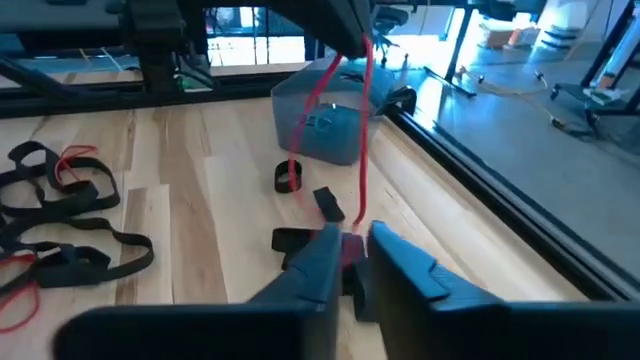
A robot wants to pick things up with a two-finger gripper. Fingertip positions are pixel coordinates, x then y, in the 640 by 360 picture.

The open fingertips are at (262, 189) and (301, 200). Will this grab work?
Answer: No

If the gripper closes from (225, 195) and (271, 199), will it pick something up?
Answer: No

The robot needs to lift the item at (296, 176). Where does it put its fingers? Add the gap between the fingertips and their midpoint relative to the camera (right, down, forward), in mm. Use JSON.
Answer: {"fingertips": [[267, 178], [309, 181]], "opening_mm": 53, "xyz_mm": [-47, 0, 405]}

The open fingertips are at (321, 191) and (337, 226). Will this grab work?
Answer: Yes

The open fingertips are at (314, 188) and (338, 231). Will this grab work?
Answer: Yes

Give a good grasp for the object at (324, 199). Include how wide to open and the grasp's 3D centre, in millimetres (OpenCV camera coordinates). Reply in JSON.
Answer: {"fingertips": [[311, 186], [343, 233]], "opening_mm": 83, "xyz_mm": [0, 32, 370]}

